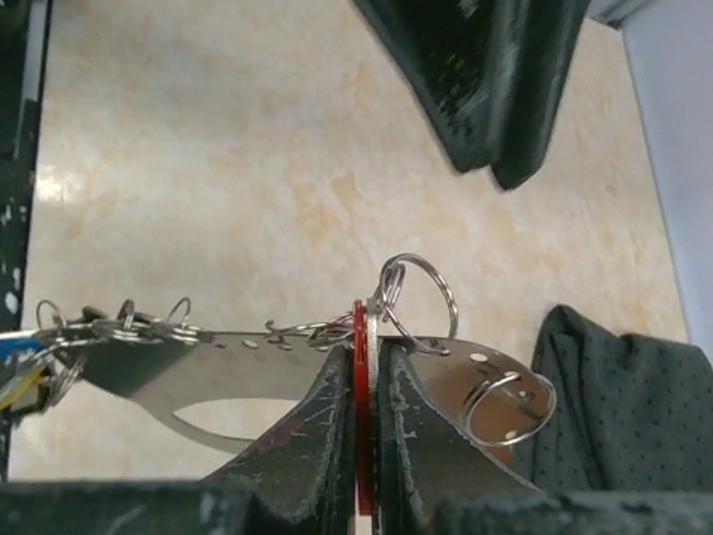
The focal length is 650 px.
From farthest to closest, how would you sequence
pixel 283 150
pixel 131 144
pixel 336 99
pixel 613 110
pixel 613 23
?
pixel 613 23
pixel 613 110
pixel 336 99
pixel 283 150
pixel 131 144

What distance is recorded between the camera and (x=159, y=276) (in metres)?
0.470

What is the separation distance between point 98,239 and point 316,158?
19.8 centimetres

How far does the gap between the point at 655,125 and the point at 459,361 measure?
0.843 meters

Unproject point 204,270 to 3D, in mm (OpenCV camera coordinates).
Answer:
(-112, 2, 489)

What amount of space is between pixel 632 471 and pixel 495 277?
221 millimetres

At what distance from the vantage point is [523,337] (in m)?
0.625

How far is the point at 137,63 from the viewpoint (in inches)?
20.19

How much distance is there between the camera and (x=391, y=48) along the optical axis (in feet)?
0.534

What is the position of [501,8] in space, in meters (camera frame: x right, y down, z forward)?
(0.032, -0.058, 0.143)

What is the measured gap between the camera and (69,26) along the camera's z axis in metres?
0.495

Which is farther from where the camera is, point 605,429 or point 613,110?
point 613,110

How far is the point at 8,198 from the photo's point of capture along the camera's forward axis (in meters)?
0.436

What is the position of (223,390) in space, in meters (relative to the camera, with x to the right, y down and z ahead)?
(-0.034, 0.032, 0.169)

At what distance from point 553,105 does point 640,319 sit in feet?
2.104

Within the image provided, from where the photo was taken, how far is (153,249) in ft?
1.556

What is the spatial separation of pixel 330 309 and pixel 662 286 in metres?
0.457

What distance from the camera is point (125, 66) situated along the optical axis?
19.94 inches

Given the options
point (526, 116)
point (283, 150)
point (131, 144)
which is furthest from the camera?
point (283, 150)

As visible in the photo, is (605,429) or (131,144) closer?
(131,144)

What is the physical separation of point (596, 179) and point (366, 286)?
14.56 inches

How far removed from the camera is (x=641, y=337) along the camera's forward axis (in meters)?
0.650

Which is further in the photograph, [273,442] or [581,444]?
[581,444]
